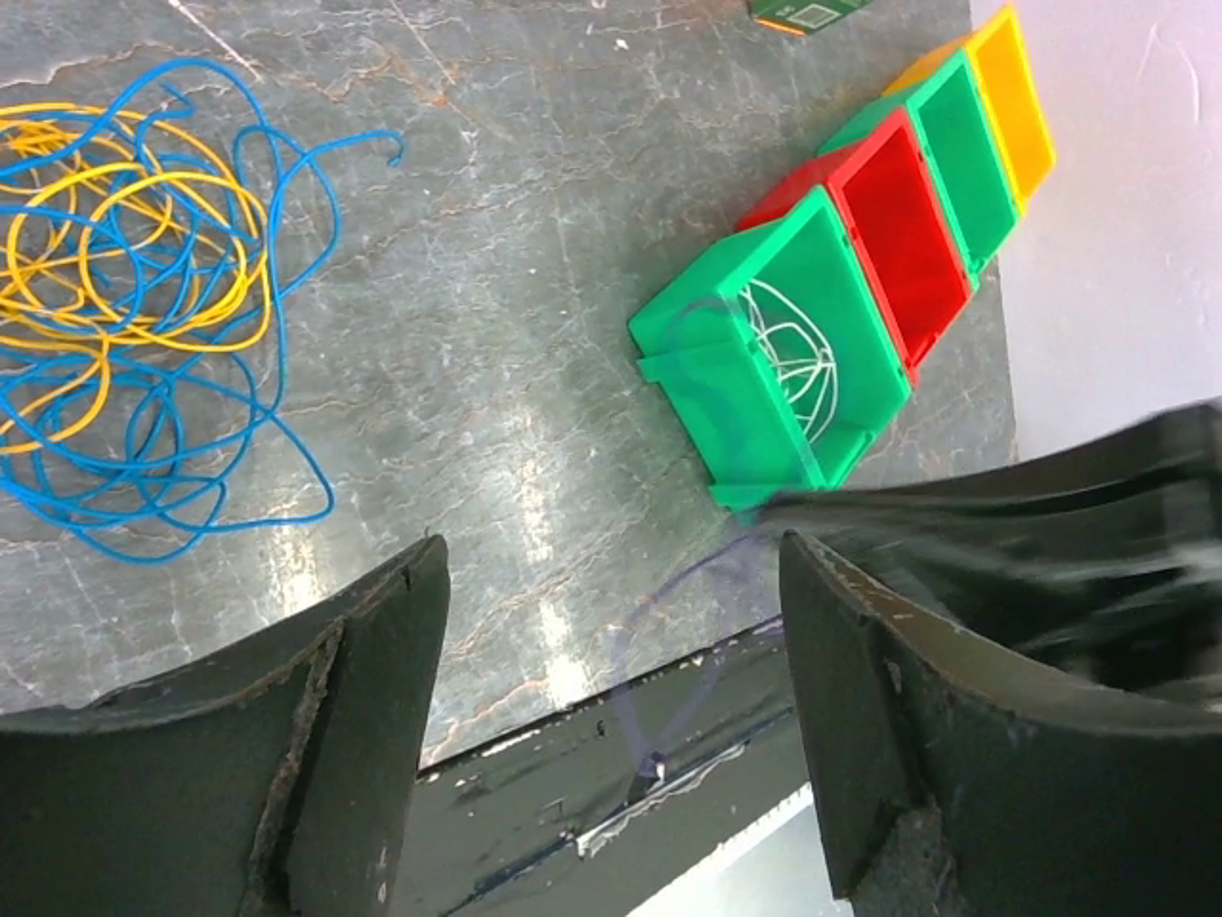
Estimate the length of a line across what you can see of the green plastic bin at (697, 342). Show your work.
Physical span ≈ 13.1 cm
Edge pixels: (680, 418), (875, 309)
Span in the image = √((875 - 680)² + (418 - 309)²) = 223 px
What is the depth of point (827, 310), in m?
0.446
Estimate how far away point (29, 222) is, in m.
0.241
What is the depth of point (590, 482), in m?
0.391
